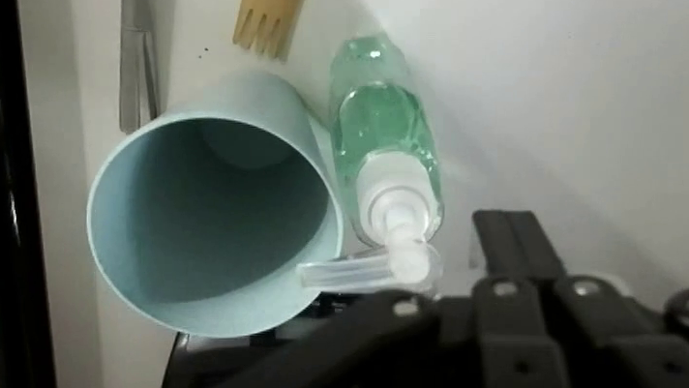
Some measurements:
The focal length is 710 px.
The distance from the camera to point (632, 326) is 11.2 centimeters.
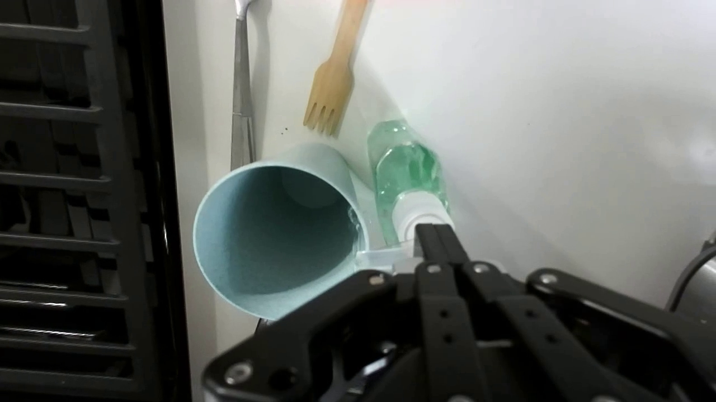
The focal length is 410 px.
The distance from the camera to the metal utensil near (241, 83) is 30.0 centimeters.
